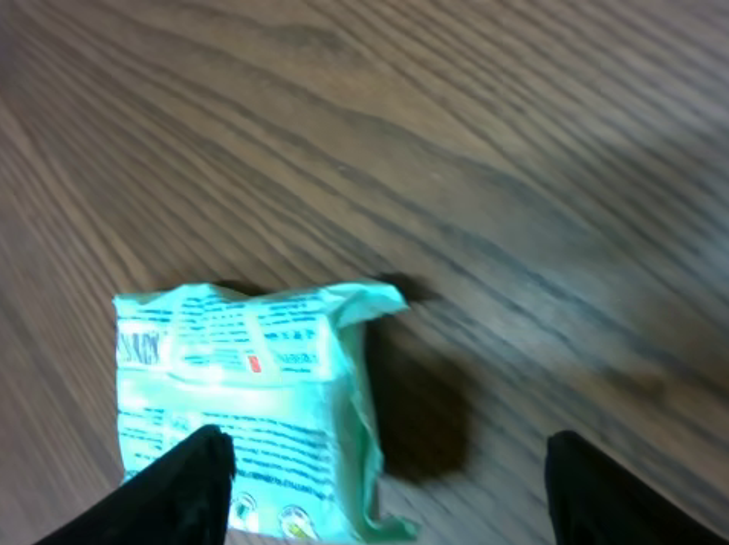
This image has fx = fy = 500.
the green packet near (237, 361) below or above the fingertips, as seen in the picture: above
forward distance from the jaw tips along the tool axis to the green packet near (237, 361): 5 centimetres
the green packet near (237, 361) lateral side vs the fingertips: left
